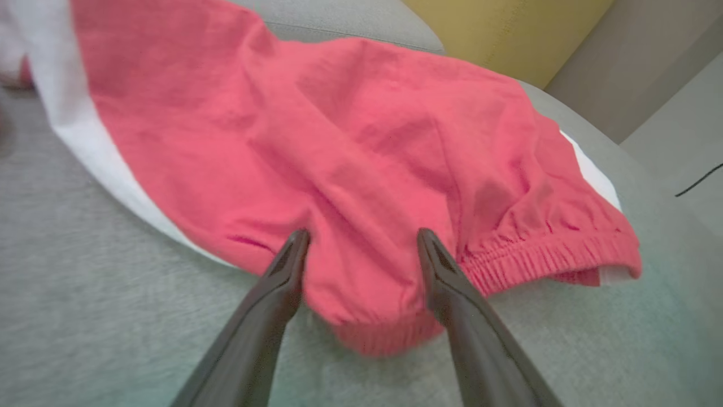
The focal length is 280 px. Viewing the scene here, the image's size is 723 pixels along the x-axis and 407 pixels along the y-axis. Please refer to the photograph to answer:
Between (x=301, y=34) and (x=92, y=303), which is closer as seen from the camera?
(x=92, y=303)

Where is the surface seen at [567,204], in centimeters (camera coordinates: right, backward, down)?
(10.3, -13.6, -0.6)

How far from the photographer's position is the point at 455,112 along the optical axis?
15.0 cm

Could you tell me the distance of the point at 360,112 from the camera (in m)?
0.15

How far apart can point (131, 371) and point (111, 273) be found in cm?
3.5

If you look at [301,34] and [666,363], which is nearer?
[666,363]

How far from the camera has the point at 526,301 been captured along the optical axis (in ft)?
0.50

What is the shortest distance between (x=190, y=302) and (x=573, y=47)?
95.6 cm

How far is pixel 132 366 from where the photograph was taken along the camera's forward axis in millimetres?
81

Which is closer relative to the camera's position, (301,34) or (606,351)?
(606,351)

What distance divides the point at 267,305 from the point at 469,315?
0.05 metres

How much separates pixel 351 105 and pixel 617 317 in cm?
21.9

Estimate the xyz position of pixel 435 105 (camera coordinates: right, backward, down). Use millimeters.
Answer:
(40, -148, -59)

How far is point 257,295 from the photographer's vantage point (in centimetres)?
7.5

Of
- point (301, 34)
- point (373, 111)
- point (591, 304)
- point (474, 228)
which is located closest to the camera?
point (474, 228)

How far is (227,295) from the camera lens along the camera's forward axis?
4.02 inches

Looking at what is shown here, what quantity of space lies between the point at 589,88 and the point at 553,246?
31.93 inches

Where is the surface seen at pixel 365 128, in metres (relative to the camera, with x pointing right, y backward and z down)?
(0.002, -0.142, -0.045)

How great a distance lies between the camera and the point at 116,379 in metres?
0.08

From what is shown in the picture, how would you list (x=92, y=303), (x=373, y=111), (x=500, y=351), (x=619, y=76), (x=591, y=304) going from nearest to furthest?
1. (x=500, y=351)
2. (x=92, y=303)
3. (x=373, y=111)
4. (x=591, y=304)
5. (x=619, y=76)

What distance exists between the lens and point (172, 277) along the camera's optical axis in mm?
99

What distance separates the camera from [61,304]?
0.08 metres

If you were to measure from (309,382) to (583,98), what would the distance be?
0.91 metres
